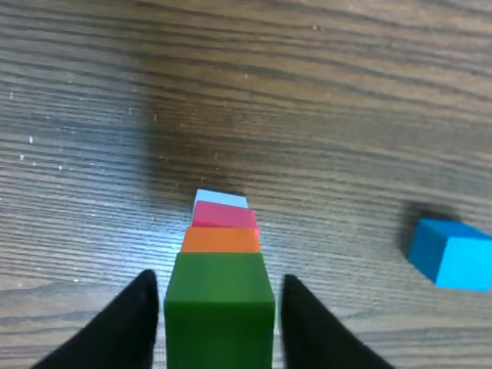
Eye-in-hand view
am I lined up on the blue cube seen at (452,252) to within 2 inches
Nope.
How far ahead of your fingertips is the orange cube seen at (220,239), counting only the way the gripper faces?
0.7 inches.
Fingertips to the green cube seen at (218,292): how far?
0.7 inches.
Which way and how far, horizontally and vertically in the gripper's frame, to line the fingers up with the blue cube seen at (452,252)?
Right by 4.4 inches, then down by 1.1 inches.
